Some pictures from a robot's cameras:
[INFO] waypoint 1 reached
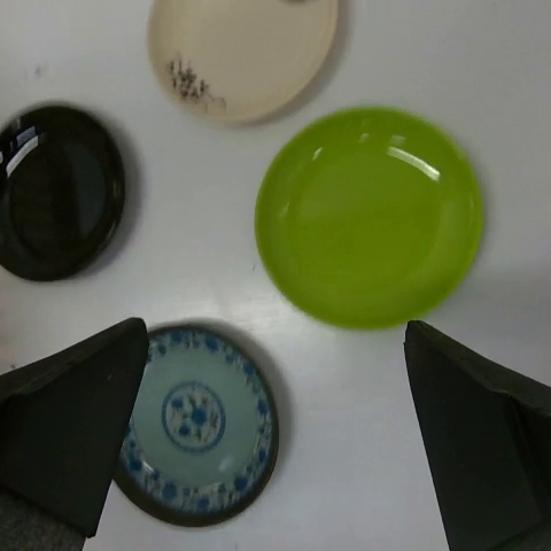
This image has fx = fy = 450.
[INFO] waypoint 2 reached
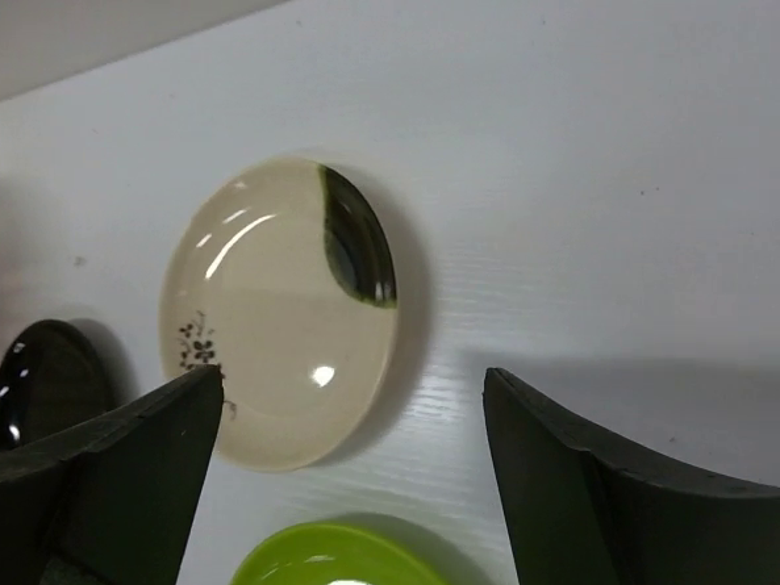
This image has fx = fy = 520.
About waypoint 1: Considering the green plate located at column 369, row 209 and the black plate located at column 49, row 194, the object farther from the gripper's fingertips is the black plate.
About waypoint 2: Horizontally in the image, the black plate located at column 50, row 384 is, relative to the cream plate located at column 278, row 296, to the left.
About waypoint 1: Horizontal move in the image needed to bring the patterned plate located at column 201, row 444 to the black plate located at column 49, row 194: left.
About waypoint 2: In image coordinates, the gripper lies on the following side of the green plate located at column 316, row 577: right.
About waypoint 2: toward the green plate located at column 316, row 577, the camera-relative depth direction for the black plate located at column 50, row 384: closer
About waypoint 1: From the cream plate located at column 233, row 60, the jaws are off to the right as seen in the photo.
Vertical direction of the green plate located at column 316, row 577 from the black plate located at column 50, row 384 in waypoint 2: down
